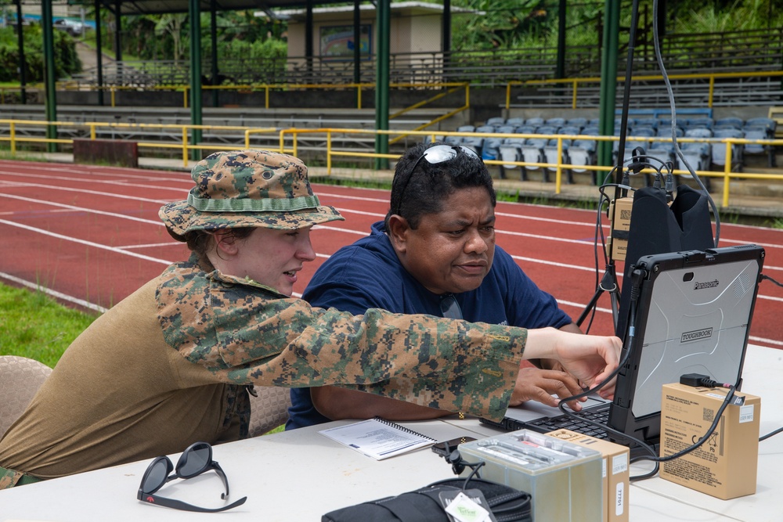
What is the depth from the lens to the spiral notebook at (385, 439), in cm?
210.5
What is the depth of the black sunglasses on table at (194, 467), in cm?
177.2
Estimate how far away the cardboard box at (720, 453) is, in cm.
178.1
